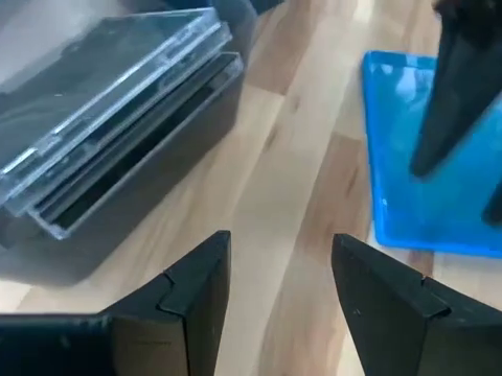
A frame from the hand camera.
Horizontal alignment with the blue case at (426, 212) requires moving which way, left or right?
right

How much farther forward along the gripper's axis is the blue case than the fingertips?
11.4 cm

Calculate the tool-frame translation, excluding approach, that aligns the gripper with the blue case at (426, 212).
right by 10.3 cm and down by 3.6 cm

